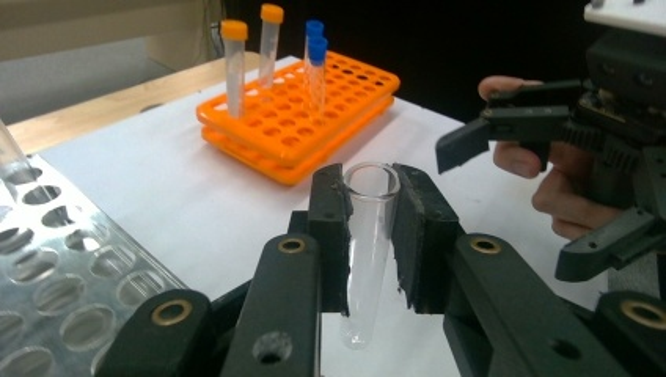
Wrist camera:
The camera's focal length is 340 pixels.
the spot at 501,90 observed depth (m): 0.250
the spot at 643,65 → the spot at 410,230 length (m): 0.177
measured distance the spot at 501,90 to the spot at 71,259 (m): 0.287
